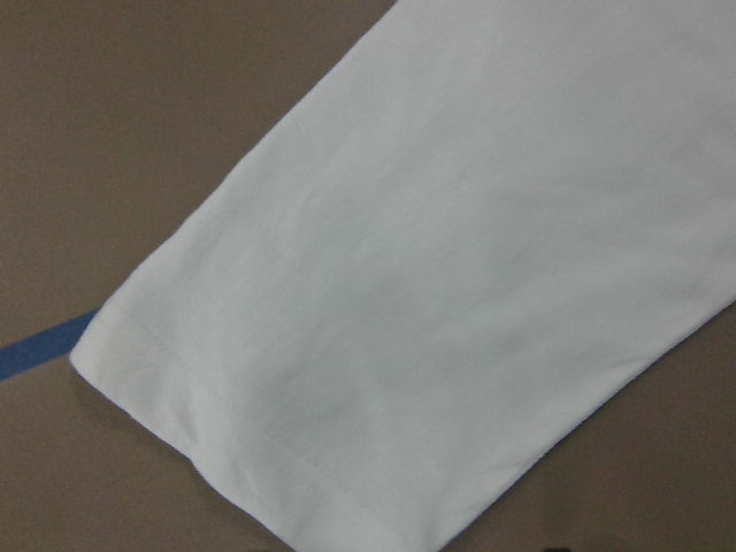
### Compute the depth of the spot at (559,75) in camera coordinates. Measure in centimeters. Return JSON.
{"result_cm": 18.6}

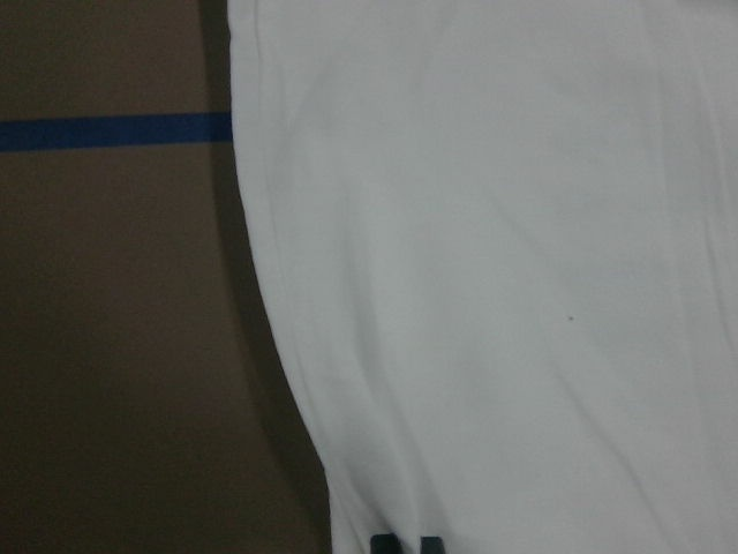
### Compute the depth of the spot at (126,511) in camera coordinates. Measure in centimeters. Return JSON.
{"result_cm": 16.3}

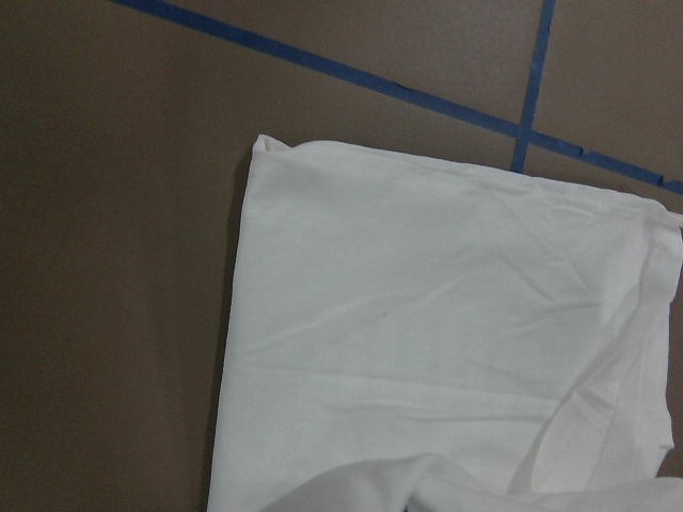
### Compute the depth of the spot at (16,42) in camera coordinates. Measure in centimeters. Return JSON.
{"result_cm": 28.4}

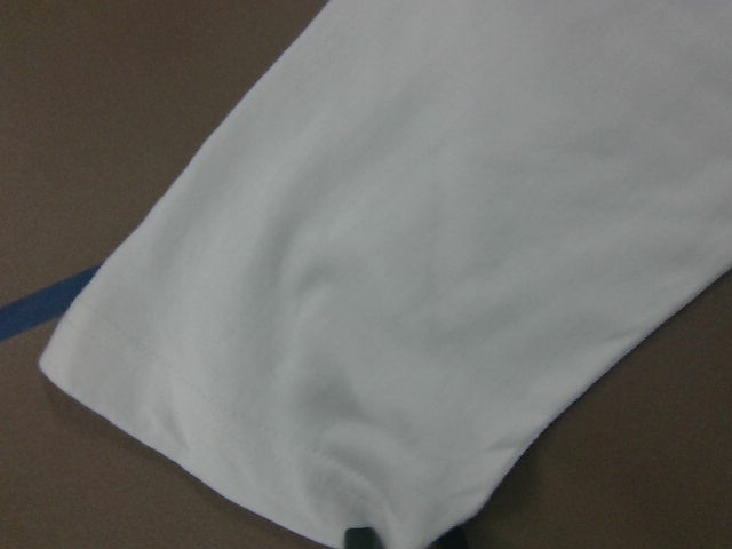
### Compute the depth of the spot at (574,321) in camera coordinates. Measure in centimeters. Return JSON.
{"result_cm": 15.9}

